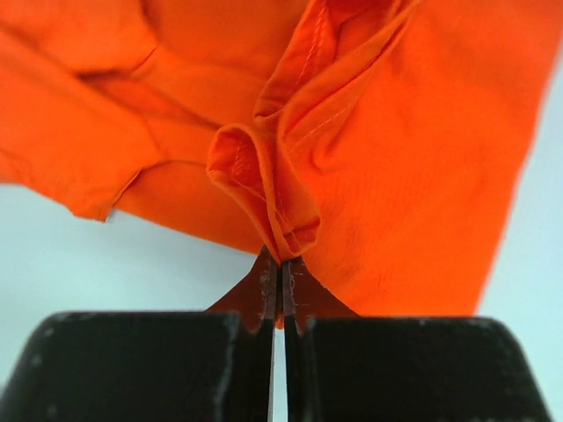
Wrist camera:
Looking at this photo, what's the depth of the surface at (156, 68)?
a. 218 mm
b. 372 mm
a. 218 mm
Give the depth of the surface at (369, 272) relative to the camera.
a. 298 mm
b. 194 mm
b. 194 mm
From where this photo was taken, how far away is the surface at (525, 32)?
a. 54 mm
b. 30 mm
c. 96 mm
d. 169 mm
d. 169 mm
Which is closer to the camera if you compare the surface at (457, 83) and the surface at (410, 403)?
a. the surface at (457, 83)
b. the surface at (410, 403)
b. the surface at (410, 403)
